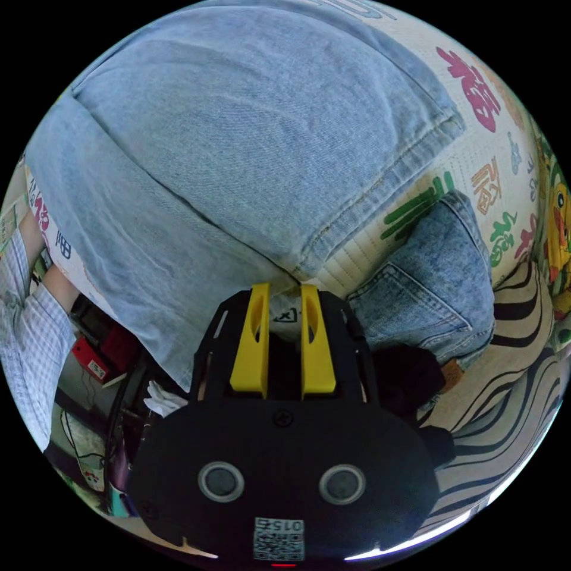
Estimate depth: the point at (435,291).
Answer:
9.7 centimetres
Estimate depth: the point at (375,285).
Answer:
14.1 centimetres
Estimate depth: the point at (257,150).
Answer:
8.3 centimetres
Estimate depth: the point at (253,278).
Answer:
14.8 centimetres
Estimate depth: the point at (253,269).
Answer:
14.3 centimetres
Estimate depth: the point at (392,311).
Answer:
12.5 centimetres
